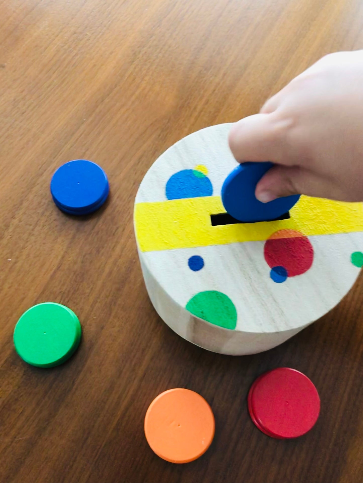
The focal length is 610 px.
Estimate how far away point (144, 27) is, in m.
0.43
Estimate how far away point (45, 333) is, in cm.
33.5
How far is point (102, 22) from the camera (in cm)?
43.1
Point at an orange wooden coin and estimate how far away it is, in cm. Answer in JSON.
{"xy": [179, 426], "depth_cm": 31.7}
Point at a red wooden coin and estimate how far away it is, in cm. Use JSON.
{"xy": [284, 403], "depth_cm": 32.5}
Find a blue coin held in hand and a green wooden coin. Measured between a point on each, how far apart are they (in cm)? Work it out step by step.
Blue coin held in hand: at (247, 198), depth ≈ 28.7 cm
Green wooden coin: at (47, 334), depth ≈ 33.4 cm
Offset across the image ≈ 12.8 cm
Depth offset = 33.4 - 28.7 = 4.7 cm
Straight-line distance = sqrt(offset across the image^2 + depth offset^2) = sqrt(12.8^2 + 4.7^2) = 13.6 cm
